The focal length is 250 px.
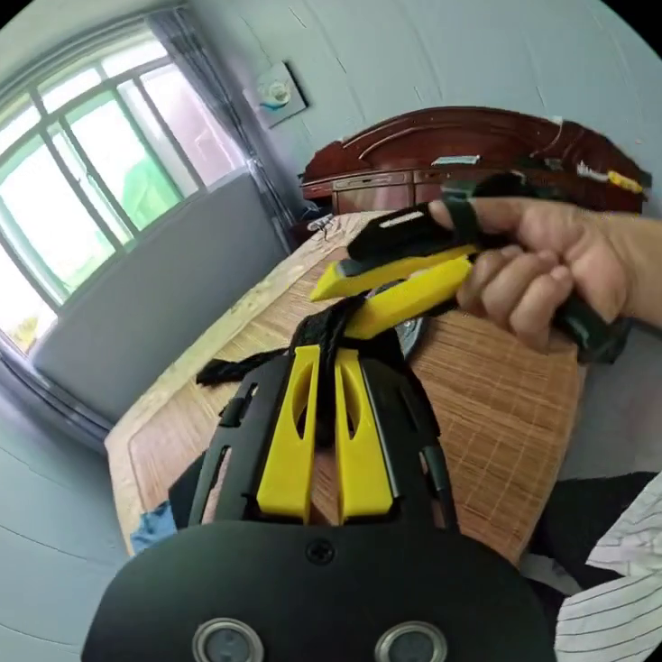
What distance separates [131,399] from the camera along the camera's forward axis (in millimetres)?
1224

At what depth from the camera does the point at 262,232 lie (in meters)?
1.770

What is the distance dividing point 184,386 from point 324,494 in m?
0.669

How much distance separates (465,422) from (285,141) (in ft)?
6.277

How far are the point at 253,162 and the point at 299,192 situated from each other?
0.410 meters

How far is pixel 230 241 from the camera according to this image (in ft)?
5.234

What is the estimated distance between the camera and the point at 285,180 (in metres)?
1.764

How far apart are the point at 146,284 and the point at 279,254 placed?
0.995 m

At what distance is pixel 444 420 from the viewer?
472 millimetres

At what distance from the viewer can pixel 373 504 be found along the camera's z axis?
5.8 cm

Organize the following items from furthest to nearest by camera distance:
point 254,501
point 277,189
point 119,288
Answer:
1. point 277,189
2. point 119,288
3. point 254,501

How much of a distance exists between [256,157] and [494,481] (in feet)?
6.777

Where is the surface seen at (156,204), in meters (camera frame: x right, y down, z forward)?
(-1.105, -0.845, 1.302)

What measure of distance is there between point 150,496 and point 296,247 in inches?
68.61

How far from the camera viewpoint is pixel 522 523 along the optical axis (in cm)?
27.2

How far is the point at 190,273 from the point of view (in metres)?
1.430

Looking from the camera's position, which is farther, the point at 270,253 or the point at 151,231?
the point at 270,253

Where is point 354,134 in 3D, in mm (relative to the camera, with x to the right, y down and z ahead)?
(142, -1093, 1189)

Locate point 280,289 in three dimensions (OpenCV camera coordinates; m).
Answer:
(-0.218, -0.186, 1.101)

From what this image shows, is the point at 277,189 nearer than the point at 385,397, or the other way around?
the point at 385,397

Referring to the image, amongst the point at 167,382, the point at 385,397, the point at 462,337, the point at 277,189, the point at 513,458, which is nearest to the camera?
the point at 385,397

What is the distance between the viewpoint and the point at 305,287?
1036 millimetres

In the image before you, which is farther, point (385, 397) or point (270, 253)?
point (270, 253)
